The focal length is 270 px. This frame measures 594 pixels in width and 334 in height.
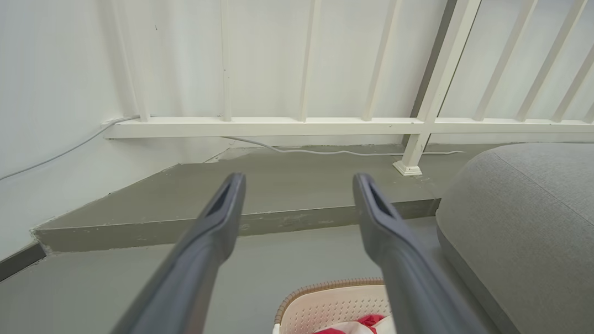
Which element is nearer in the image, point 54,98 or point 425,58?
point 54,98

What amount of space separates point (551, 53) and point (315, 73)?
731 mm

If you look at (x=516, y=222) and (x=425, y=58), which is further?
(x=425, y=58)

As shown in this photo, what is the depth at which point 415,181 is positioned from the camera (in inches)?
34.06

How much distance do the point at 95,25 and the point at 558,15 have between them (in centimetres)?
128.2

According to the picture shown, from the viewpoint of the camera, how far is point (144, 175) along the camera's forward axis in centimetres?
73.1

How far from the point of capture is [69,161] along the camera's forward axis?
54.7 cm

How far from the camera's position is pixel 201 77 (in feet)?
2.535

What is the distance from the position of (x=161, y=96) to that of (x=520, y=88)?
46.30 inches

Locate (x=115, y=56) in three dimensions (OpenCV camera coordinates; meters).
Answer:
(-0.381, -0.234, 0.546)

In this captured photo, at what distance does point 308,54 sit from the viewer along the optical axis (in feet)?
2.048

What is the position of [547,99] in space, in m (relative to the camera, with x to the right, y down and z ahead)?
(0.908, -0.245, 0.967)

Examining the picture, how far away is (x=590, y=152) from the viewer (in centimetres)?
51.6

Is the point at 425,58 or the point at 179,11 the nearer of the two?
the point at 179,11

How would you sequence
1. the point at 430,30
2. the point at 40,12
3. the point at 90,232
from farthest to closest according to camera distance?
1. the point at 430,30
2. the point at 90,232
3. the point at 40,12

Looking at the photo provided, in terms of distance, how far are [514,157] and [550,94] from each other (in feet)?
2.295

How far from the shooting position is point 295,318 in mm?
444

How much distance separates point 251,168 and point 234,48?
36.3cm

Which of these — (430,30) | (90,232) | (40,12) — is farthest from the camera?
(430,30)

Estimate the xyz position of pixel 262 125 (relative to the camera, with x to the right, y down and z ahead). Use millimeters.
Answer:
(-87, -107, 684)

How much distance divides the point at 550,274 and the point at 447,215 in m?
0.227

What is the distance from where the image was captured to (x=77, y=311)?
1.595 ft

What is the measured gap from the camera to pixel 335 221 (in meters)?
0.743
